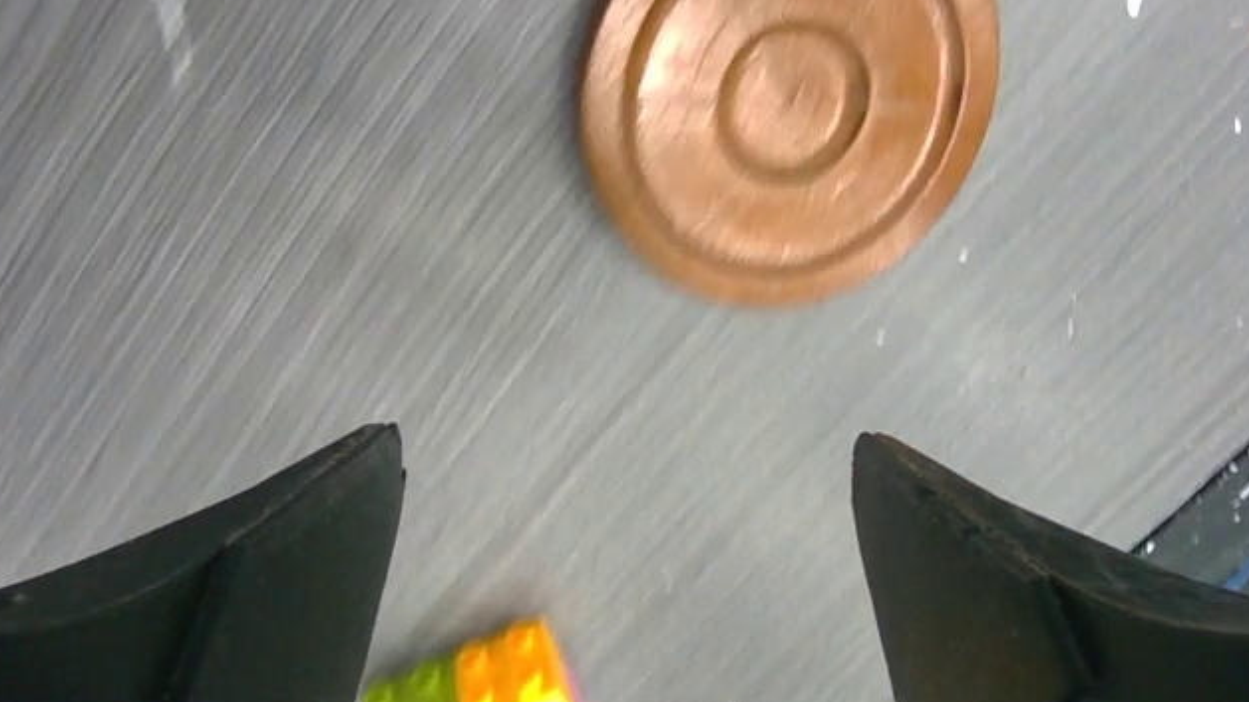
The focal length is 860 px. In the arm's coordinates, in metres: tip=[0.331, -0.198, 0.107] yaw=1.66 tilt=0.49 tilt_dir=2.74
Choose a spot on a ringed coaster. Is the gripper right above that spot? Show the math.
Ringed coaster: pixel (788, 90)
Where the gripper would land: (547, 270)
Offset right in the image: about 0.060 m
Offset up in the image: about 0.045 m
Image right, in the arm's axes = (cos(yaw), sin(yaw)) = (cos(1.66), sin(1.66)) = (-0.089, 0.996)
Image up, in the arm's axes = (-sin(yaw), cos(yaw)) = (-0.996, -0.089)
Move = offset right * image right + offset up * image up = 0.060 * (-0.089, 0.996) + 0.045 * (-0.996, -0.089) = (-0.050, 0.056) m
Target = tip + move = (0.331, -0.198) + (-0.050, 0.056) = (0.281, -0.142) m
Length of the move = sqrt((-0.050)^2 + 0.056^2) = 0.075 m
Lined up (within 0.02 m)? 0.075 >= 0.02, so no
